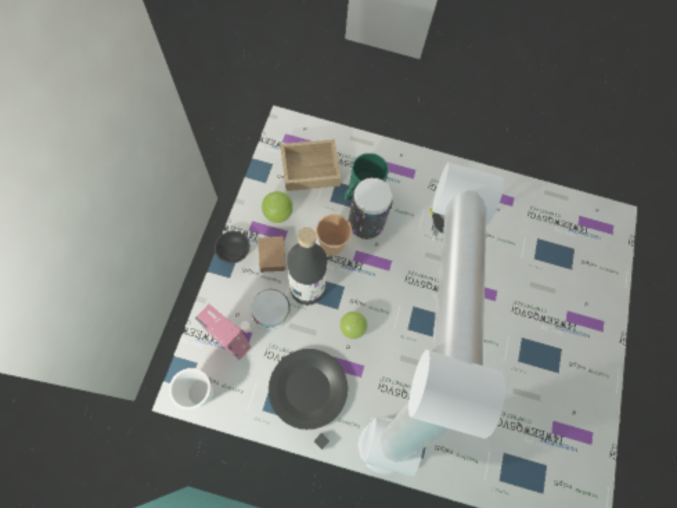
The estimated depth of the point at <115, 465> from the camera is 151.5cm.
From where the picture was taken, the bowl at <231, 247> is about 108.9cm away.
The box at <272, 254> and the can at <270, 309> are 12.8cm apart.
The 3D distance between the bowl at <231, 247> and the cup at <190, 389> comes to 32.4cm.
